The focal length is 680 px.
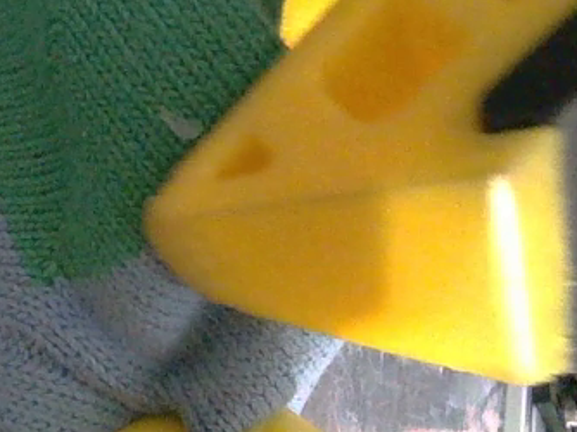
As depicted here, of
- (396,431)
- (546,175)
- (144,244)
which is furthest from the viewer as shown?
(396,431)

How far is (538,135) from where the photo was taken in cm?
4.5

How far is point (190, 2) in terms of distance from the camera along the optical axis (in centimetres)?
6.8

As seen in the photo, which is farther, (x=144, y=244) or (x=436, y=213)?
(x=144, y=244)

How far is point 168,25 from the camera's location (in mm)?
69

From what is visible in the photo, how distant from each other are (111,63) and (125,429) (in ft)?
0.146

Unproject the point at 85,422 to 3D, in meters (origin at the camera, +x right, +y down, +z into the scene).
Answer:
(-0.024, 0.024, 0.078)

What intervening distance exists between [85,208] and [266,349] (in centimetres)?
2.6

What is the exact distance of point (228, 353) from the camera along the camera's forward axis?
0.079m

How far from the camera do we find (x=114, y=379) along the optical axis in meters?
0.078

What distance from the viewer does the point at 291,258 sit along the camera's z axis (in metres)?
0.062

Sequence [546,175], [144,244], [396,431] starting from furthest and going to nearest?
[396,431], [144,244], [546,175]

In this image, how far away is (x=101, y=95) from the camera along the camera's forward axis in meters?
0.071

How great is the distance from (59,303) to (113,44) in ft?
0.101

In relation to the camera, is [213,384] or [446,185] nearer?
[446,185]

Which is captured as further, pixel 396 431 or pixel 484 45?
pixel 396 431

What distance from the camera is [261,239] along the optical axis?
2.38 inches

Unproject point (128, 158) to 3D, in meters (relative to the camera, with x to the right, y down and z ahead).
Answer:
(-0.017, -0.006, 0.071)

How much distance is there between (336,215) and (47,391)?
45mm

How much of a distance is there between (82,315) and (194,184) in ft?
0.083

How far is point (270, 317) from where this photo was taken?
7.2cm

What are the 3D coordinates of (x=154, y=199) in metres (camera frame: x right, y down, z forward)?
(-0.013, -0.002, 0.067)
